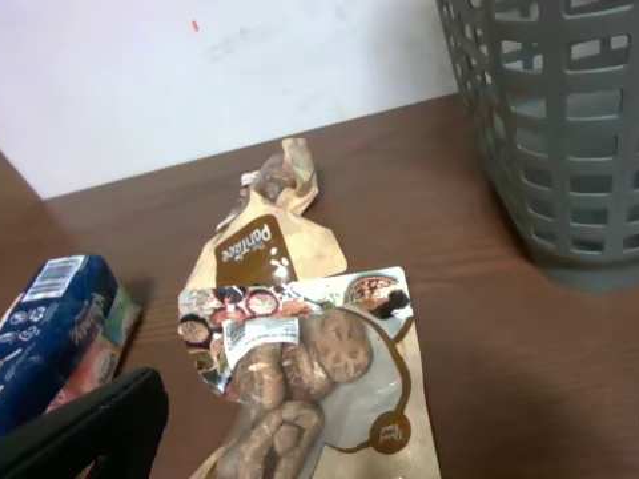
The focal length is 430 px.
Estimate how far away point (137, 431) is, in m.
0.086
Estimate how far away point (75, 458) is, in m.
0.069
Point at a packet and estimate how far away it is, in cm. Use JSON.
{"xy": [309, 357], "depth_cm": 25.7}
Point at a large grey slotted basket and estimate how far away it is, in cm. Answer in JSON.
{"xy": [629, 93], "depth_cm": 17.4}
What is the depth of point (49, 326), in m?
0.296
